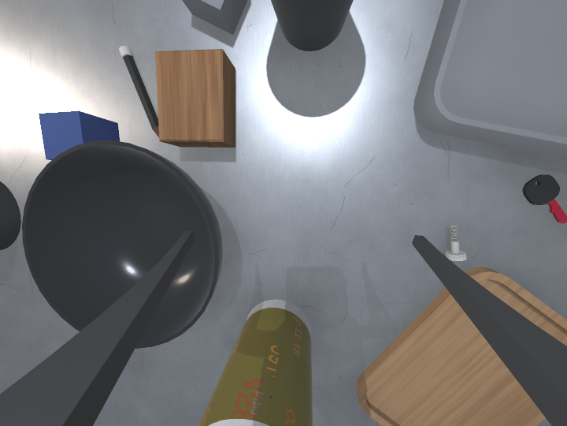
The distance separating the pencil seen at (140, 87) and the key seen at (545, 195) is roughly 358mm.
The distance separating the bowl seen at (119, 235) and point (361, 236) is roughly 240mm.
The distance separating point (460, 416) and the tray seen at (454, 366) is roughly 54mm.
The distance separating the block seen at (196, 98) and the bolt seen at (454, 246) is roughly 244mm.
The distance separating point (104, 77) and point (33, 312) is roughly 278mm.
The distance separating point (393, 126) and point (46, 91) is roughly 334mm.
